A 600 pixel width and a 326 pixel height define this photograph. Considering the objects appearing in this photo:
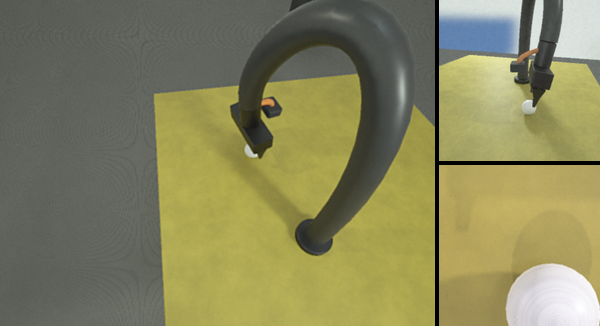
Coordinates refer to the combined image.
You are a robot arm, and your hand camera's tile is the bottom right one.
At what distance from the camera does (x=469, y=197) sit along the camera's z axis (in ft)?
0.51

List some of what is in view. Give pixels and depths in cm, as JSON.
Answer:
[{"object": "ball", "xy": [552, 311], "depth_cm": 10.9}]

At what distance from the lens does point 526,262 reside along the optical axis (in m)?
0.16

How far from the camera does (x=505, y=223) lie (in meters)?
0.15

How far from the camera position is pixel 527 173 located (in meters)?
0.15

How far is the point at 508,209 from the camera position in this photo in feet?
0.51

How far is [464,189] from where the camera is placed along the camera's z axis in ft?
0.51

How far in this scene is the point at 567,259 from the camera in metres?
0.16
